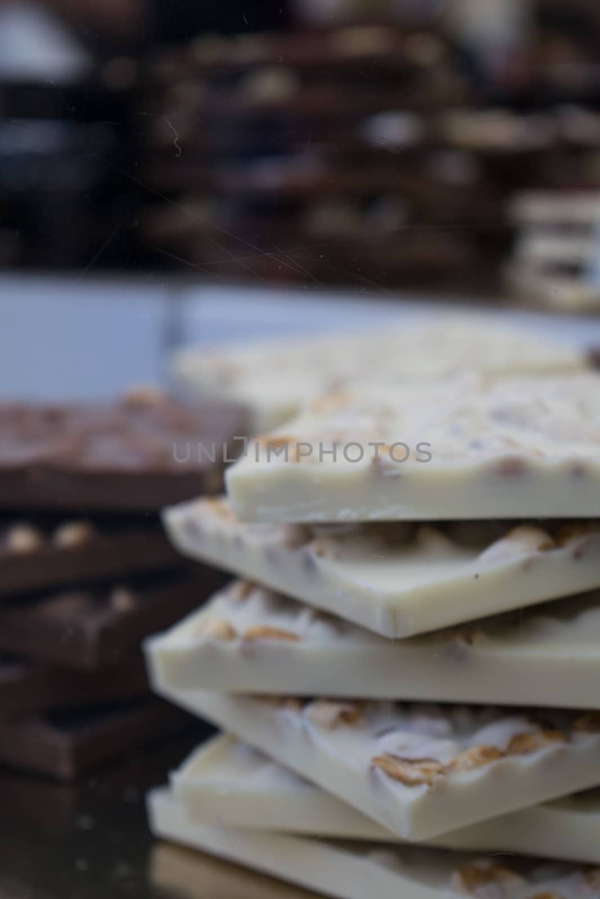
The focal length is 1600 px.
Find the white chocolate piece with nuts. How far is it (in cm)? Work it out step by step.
Location: (366, 357)
Opposite edges: (179, 378), (578, 350)
Apparent size = sqrt((578 - 179)^2 + (378 - 350)^2) = 400 px
True size ≈ 16.7 cm
Distance = focal length * true size / apparent size = 1600 * 16.7 / 400 = 66.8 cm
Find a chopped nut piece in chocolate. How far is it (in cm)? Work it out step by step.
Location: (519, 543)
Opposite edges: (481, 555), (550, 535)
Apparent size = sqrt((550 - 481)^2 + (555 - 535)^2) = 72 px
True size ≈ 1.6 cm
Distance = focal length * true size / apparent size = 1600 * 1.6 / 72 = 35.6 cm
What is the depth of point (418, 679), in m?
0.358
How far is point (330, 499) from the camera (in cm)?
35.6
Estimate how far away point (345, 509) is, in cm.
35.5
